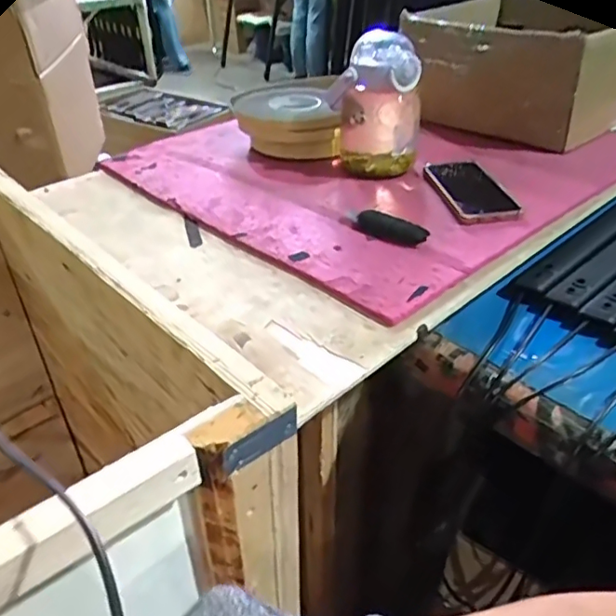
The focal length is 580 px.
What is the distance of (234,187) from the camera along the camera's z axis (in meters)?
0.777

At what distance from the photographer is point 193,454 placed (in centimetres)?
35.1

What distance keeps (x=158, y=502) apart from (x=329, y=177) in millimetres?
528

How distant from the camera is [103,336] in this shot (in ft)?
1.890

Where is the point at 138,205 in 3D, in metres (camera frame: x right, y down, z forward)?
(-0.221, -0.134, 0.762)

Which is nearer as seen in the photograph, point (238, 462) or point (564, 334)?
point (238, 462)

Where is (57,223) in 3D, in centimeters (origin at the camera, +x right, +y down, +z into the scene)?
(-24.4, -8.2, 56.9)

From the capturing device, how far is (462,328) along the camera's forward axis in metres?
0.692

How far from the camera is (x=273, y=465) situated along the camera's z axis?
15.93 inches

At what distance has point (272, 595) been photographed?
491 millimetres

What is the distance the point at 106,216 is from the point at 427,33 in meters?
0.489

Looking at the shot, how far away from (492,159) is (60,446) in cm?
81.6

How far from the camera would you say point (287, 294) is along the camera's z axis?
0.600 m

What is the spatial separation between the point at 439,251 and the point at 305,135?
0.275 meters

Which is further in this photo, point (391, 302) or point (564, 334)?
point (564, 334)

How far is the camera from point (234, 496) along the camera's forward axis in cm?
38.7

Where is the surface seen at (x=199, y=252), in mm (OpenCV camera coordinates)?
(-124, -63, 669)

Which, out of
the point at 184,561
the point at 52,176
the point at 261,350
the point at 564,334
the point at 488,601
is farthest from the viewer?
the point at 52,176

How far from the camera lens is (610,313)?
2.025 feet

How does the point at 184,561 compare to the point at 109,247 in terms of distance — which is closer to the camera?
the point at 184,561

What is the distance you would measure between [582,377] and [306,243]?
0.318 metres

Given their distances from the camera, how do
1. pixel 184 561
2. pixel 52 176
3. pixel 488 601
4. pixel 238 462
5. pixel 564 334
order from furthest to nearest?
pixel 52 176
pixel 488 601
pixel 564 334
pixel 184 561
pixel 238 462

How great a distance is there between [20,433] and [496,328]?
2.402 feet
